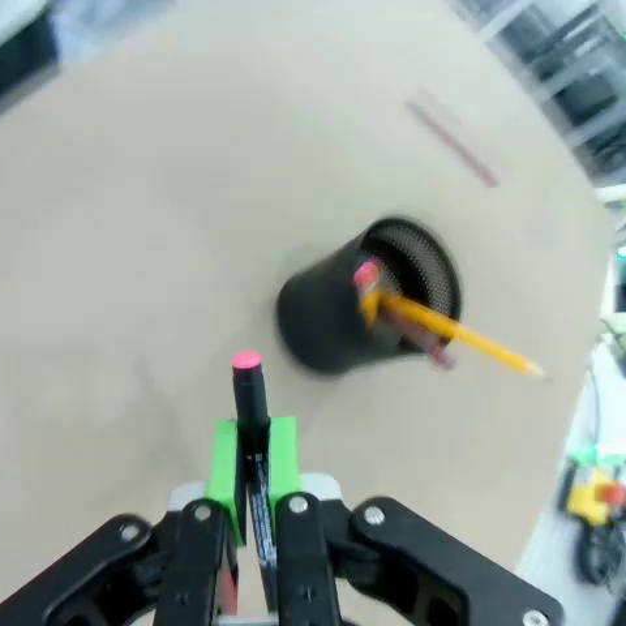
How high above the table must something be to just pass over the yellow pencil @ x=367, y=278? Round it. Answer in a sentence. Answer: Measured up from the table, the highest point of the yellow pencil @ x=367, y=278 is at 11 cm.
